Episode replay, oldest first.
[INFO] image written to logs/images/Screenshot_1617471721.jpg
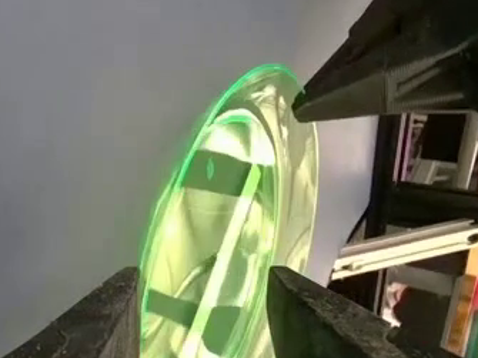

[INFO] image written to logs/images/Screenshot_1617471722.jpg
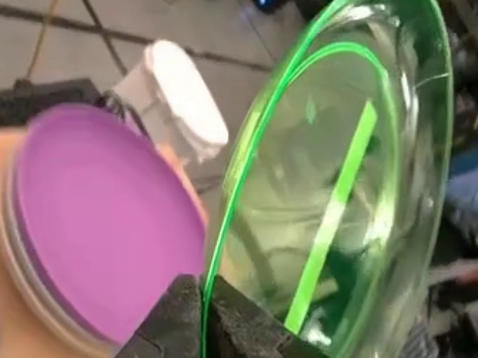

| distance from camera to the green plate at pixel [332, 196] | 17.1 cm |
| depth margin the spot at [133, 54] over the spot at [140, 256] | 228.6 cm |
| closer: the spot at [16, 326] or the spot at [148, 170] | the spot at [16, 326] |
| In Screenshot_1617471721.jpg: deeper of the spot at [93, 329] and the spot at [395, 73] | the spot at [395, 73] |
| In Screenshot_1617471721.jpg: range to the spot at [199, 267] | 16.5 cm |
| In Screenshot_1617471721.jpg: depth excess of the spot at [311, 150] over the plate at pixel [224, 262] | 7.2 cm |
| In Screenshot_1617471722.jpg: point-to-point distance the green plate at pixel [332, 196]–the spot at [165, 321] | 10.8 cm |
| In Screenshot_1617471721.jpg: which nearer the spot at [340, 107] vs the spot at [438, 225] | the spot at [340, 107] |
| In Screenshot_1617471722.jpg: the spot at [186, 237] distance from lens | 35.3 cm |
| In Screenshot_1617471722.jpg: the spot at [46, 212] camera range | 26.4 cm |
